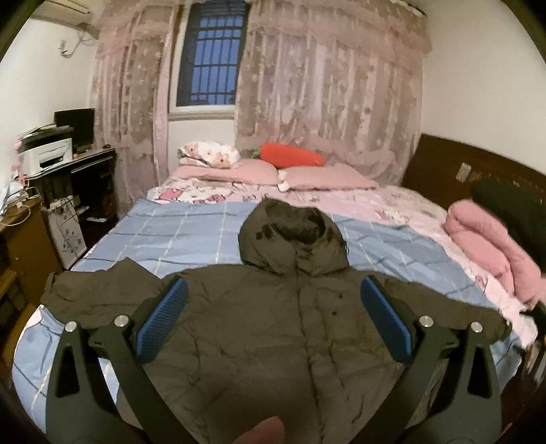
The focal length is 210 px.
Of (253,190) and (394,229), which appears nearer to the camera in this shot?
(394,229)

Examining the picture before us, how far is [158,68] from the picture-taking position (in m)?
1.148

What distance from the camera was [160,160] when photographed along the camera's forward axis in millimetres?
1479

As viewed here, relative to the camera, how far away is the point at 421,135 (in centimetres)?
154.8

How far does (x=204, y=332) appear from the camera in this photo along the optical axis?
322 mm

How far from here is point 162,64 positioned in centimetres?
115.1

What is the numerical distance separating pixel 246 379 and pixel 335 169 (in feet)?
4.693

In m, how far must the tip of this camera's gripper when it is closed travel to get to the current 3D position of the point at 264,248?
0.393

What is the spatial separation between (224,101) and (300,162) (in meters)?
0.802

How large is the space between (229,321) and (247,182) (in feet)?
3.234

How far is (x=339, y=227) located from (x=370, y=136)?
1179 mm

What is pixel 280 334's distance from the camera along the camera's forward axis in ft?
1.151

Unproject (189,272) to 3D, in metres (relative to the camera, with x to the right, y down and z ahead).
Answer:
(-0.200, 0.132, 0.458)

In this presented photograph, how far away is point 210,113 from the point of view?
145.0 centimetres

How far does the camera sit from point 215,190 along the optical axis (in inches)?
42.90

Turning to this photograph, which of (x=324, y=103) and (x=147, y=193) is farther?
(x=324, y=103)

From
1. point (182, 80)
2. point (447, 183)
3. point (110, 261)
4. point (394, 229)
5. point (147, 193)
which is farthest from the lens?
point (182, 80)

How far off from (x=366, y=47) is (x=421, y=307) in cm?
188.2

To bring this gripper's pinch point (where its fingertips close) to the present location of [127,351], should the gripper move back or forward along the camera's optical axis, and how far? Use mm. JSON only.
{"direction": "back", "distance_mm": 81}

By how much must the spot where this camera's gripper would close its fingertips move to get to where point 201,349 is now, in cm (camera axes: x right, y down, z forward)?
(-12.1, 18.9, 15.8)

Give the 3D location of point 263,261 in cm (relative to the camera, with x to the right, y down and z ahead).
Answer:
(-2.3, 11.0, 51.0)

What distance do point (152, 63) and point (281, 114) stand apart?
113.7cm

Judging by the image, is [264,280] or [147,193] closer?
[264,280]

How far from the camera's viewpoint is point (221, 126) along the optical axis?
149.1cm

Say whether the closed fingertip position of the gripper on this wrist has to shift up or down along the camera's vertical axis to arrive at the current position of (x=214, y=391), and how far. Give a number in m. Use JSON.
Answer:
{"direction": "down", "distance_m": 0.220}

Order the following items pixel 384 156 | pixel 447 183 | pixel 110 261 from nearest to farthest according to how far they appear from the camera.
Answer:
pixel 110 261, pixel 447 183, pixel 384 156

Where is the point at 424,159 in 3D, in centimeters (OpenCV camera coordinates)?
(137.9, -52.5, 149.2)
